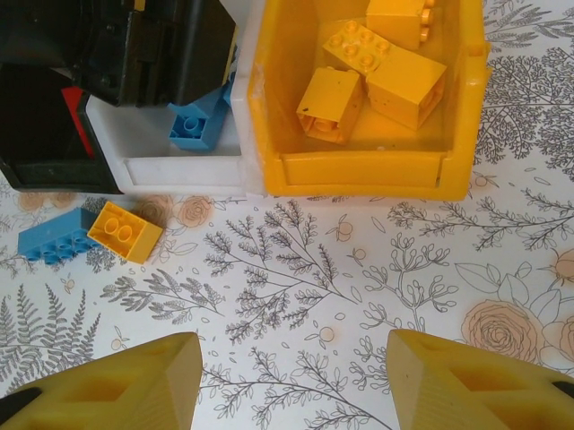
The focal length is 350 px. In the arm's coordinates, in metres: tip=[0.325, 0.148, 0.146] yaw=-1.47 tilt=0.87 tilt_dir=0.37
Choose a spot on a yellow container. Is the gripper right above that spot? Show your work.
Yellow container: at (387, 159)
Spot straight below the gripper: (358, 351)
Error right in the image ~ 0.031 m
Error up in the image ~ 0.099 m
Image right, in the arm's axes = (cos(yaw), sin(yaw)) = (cos(-1.47), sin(-1.47)) = (0.101, -0.995)
Image up, in the arm's axes = (-sin(yaw), cos(yaw)) = (0.995, 0.101)
Move = error right * image right + error up * image up = 0.031 * (0.101, -0.995) + 0.099 * (0.995, 0.101) = (0.102, -0.021) m
Goal = tip + move = (0.325, 0.148) + (0.102, -0.021) = (0.427, 0.127) m
Length of the move = sqrt(0.102**2 + (-0.021)**2) = 0.104 m
Lined up (within 0.02 m)? 0.104 >= 0.02, so no
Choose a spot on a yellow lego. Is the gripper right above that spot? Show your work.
Yellow lego: at (122, 232)
Spot straight below the gripper: (358, 351)
Error right in the image ~ -0.168 m
Error up in the image ~ 0.088 m
Image right, in the arm's axes = (cos(yaw), sin(yaw)) = (cos(-1.47), sin(-1.47)) = (0.101, -0.995)
Image up, in the arm's axes = (-sin(yaw), cos(yaw)) = (0.995, 0.101)
Move = error right * image right + error up * image up = -0.168 * (0.101, -0.995) + 0.088 * (0.995, 0.101) = (0.071, 0.176) m
Goal = tip + move = (0.325, 0.148) + (0.071, 0.176) = (0.396, 0.324) m
Length of the move = sqrt(0.071**2 + 0.176**2) = 0.190 m
Lined up (within 0.02 m)? 0.190 >= 0.02, so no
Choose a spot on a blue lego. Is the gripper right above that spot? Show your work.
Blue lego: at (60, 237)
Spot straight below the gripper: (358, 351)
Error right in the image ~ -0.218 m
Error up in the image ~ 0.085 m
Image right, in the arm's axes = (cos(yaw), sin(yaw)) = (cos(-1.47), sin(-1.47)) = (0.101, -0.995)
Image up, in the arm's axes = (-sin(yaw), cos(yaw)) = (0.995, 0.101)
Move = error right * image right + error up * image up = -0.218 * (0.101, -0.995) + 0.085 * (0.995, 0.101) = (0.063, 0.225) m
Goal = tip + move = (0.325, 0.148) + (0.063, 0.225) = (0.388, 0.373) m
Length of the move = sqrt(0.063**2 + 0.225**2) = 0.234 m
Lined up (within 0.02 m)? 0.234 >= 0.02, so no
